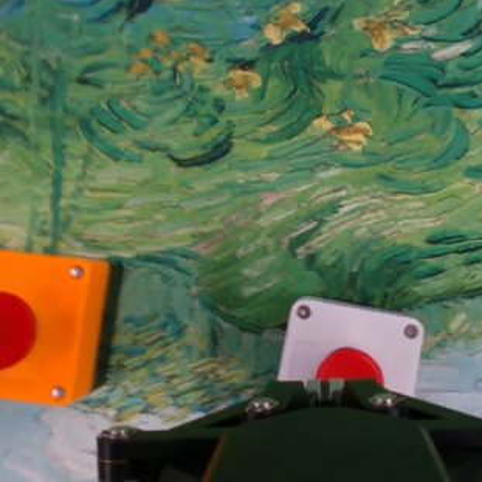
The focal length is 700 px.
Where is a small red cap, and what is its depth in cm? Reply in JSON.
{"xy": [347, 364], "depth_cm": 33.5}
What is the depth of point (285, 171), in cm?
44.6
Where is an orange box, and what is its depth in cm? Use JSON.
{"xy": [28, 296], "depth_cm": 37.6}
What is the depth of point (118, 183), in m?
0.446
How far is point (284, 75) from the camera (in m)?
0.451
